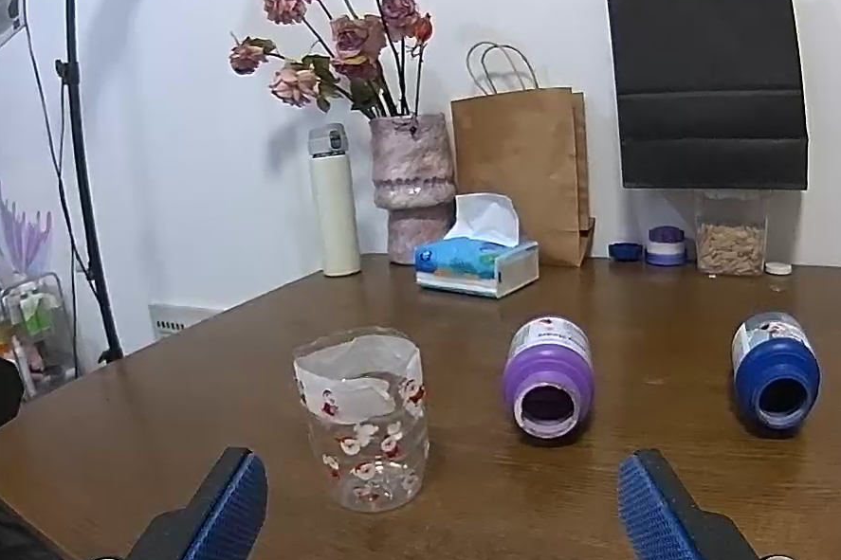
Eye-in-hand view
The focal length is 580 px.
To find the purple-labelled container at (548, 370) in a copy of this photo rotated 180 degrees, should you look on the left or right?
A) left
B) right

A

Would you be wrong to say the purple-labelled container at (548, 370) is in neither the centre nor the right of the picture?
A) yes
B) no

A

